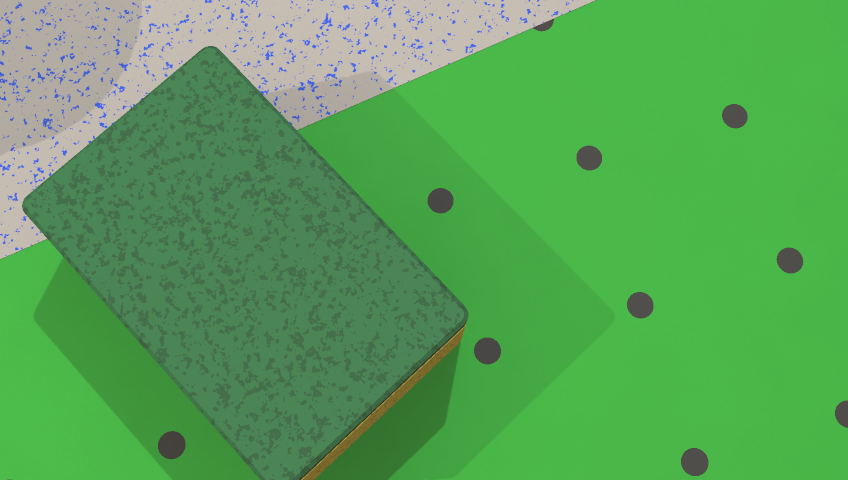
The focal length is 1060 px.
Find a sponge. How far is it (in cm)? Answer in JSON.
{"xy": [248, 269], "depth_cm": 24.1}
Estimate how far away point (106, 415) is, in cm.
27.1
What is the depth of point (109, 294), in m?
0.24
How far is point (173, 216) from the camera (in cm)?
24.3
